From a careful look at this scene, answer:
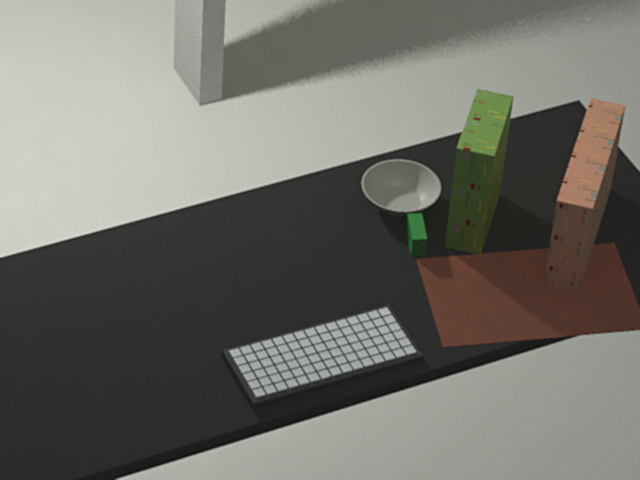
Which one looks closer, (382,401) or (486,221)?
(486,221)

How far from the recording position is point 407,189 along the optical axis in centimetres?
451.0

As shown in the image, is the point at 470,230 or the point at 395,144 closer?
the point at 470,230

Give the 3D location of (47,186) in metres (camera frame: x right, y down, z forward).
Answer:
(-0.579, -0.114, 5.506)

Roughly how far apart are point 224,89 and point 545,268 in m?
1.567

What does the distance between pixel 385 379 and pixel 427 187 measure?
0.462m

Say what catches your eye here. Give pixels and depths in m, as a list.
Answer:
- keyboard (321, 356): 4.174 m

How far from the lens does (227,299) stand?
14.056ft

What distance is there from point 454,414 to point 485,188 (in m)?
0.886

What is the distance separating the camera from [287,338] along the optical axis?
4200 mm

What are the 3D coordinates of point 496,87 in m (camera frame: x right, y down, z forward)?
(0.398, -0.344, 5.846)

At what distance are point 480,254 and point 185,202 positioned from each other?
1233mm

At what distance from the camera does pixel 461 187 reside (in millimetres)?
4314

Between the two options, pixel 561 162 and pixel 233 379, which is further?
pixel 561 162

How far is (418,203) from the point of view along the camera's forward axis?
448.4 cm

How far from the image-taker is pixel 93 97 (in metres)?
5.736

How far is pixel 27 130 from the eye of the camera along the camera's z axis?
5639 mm

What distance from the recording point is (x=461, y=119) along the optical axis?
5.754m
